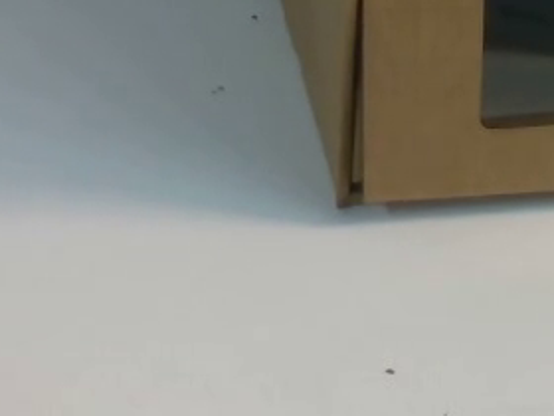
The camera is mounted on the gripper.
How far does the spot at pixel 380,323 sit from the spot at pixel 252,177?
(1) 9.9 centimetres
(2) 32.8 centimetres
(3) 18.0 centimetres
1
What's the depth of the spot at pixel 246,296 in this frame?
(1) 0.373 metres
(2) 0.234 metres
1
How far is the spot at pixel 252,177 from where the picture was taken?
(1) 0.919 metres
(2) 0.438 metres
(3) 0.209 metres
2
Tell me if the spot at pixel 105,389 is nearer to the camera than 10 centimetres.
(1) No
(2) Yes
1
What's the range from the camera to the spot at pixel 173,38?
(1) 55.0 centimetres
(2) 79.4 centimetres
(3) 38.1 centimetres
1
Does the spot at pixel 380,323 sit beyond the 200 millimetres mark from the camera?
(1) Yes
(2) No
1
